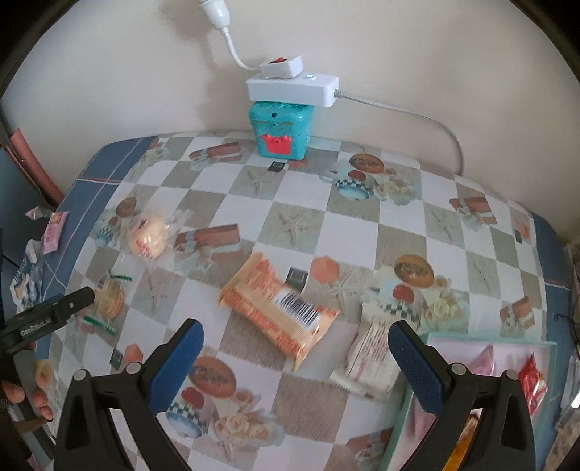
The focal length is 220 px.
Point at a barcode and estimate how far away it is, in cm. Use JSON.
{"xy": [305, 313], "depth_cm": 18.2}
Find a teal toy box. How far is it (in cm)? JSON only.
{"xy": [282, 126], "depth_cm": 25.1}
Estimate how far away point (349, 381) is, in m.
0.17
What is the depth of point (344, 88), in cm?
24.6
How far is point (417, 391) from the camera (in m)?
0.07
